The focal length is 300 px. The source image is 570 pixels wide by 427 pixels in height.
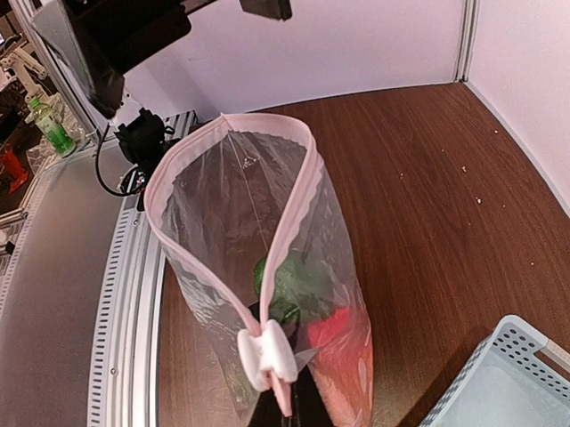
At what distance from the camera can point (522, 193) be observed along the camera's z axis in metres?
0.42

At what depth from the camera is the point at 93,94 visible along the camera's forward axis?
84 mm

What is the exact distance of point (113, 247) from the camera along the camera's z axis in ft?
1.62

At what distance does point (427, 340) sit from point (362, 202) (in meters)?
0.23

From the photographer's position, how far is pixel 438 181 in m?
0.47

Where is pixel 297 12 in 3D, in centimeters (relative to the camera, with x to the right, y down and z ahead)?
(1.6, -41.5, 53.4)

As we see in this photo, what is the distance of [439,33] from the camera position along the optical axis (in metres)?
0.58

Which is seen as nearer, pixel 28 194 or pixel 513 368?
pixel 513 368

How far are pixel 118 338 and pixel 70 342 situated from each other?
113 millimetres

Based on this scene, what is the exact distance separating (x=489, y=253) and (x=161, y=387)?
1.643 ft

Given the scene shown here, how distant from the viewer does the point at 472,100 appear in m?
0.59

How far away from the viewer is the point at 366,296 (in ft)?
1.24

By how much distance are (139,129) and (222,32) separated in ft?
0.93

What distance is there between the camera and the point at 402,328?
13.49 inches

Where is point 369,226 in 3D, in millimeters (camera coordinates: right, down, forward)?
(119, 22, 441)

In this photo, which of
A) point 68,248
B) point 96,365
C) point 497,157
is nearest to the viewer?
point 96,365

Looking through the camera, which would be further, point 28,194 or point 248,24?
point 28,194
